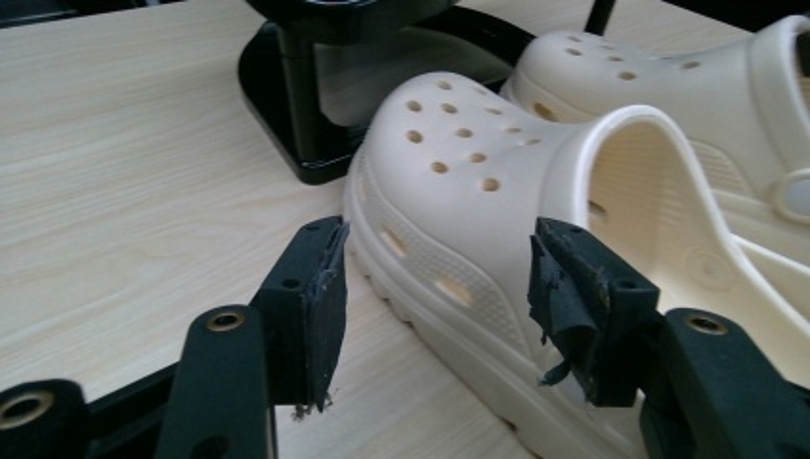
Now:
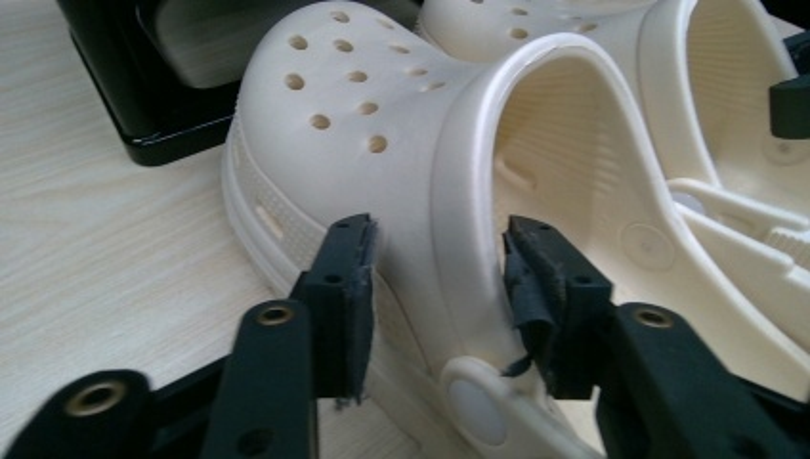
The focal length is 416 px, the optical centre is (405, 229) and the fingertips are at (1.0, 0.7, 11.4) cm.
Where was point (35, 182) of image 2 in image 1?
[235, 196]
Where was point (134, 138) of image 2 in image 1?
[304, 162]
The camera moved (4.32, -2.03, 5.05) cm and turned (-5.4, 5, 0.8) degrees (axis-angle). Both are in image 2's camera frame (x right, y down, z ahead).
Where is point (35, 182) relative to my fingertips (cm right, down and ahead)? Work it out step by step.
Same point in image 1: (235, 196)
Lens distortion: small
Corrected for the turn = (235, 196) rotated by (5.4, -5, -0.8) degrees = (188, 157)
Shift in x = 188 − 35 = 153 px
Pixels from centre = 188 − 405 = -217 px
Depth = (focal length × move right − pixels from centre × move ahead) / shift = (416 × 4.32 − (-217) × 5.05) / 153 = (1797.12 − (-1095.85)) / 153 = 2892.97 / 153 = 18.9 cm
Right of the camera ≈ -17.0 cm
Down from the camera ≈ -2.2 cm
Offset = (right, down, depth) − fingertips = (-17.0, -2.2, 18.9) − (1.0, 0.7, 11.4) = (-18.0, -2.9, 7.5) cm
Between the fingers? no
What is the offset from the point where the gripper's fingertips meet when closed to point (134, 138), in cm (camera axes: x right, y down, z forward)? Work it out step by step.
Same point in image 1: (304, 162)
Lens distortion: small
Corrected for the turn = (304, 162) rotated by (5.4, -5, -0.8) degrees = (261, 120)
Shift in x = 261 − 134 = 127 px
Pixels from centre = 261 − 405 = -144 px
Depth = (focal length × move right − pixels from centre × move ahead) / shift = (416 × 4.32 − (-144) × 5.05) / 127 = (1797.12 − (-727.2)) / 127 = 2524.32 / 127 = 19.9 cm
Right of the camera = (x − centre x) × depth / focal length = (134 − 405) × 19.9 / 416 = -13.0 cm
Down from the camera = (y − centre y) × depth / focal length = (138 − 229) × 19.9 / 416 = -4.4 cm
Offset = (right, down, depth) − fingertips = (-13.0, -4.4, 19.9) − (1.0, 0.7, 11.4) = (-14.0, -5.1, 8.5) cm
Between the fingers? no
